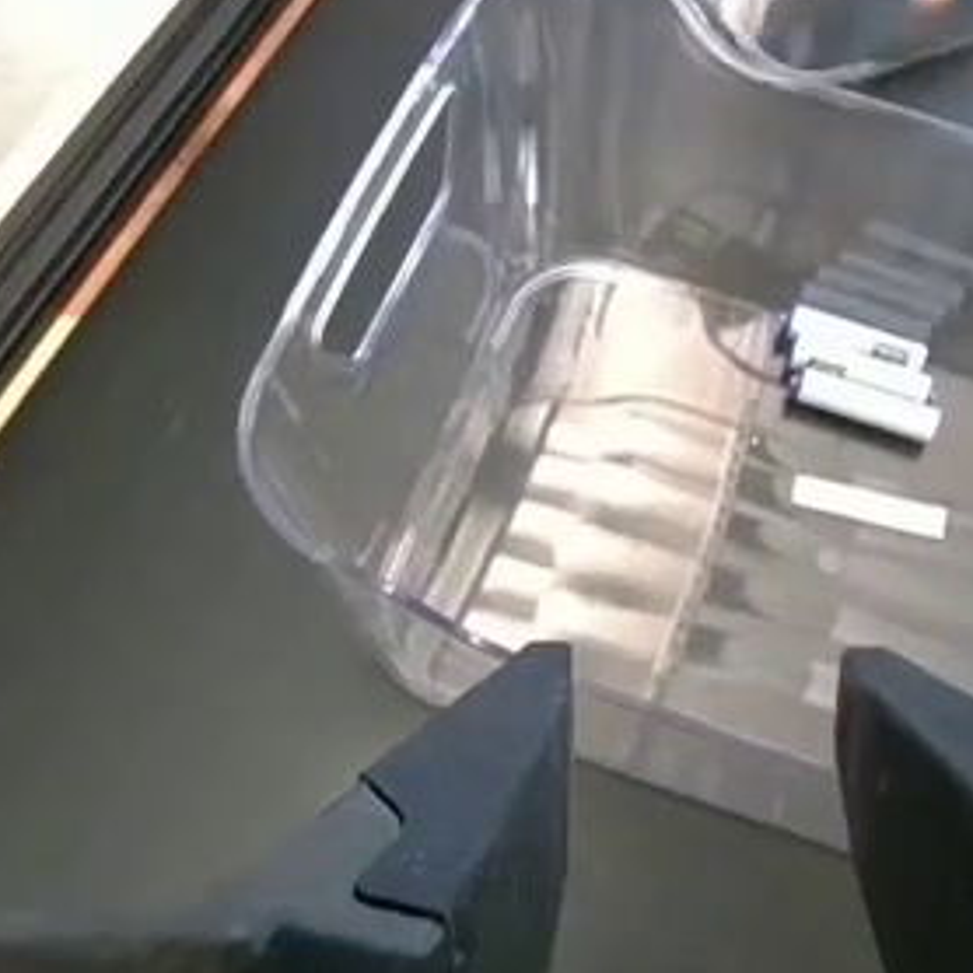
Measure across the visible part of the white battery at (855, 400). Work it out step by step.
Physical span ~ 4.4 cm
Endpoints: (794, 380), (937, 428)
Span in pixels = sqrt((937 - 794)**2 + (428 - 380)**2) = 151 px
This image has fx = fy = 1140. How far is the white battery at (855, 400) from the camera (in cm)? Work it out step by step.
Distance = focal length * physical span / span in pixels = 1140 * 4.4 / 151 = 33.2 cm
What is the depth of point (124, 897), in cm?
26.7
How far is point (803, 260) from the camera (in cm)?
33.5
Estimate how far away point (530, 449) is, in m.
0.33
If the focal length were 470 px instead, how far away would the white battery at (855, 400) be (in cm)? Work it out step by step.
Distance = focal length * physical span / span in pixels = 470 * 4.4 / 151 = 13.7 cm
